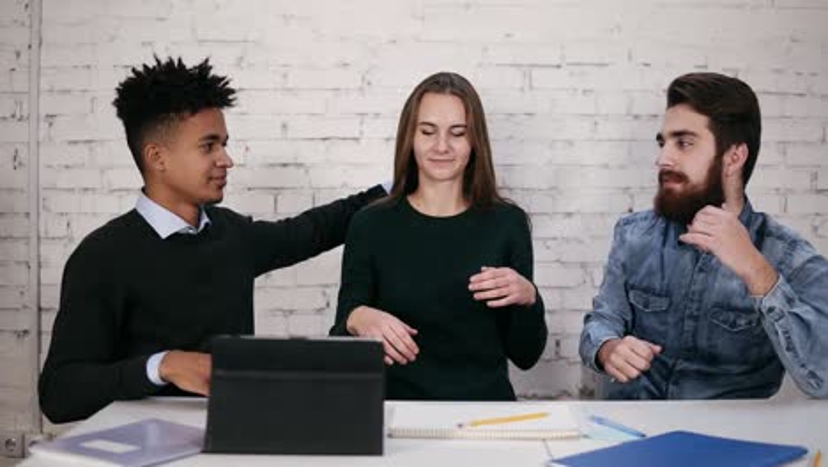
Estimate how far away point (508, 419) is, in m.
1.478
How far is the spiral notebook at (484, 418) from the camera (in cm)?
147.4
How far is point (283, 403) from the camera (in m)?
1.284
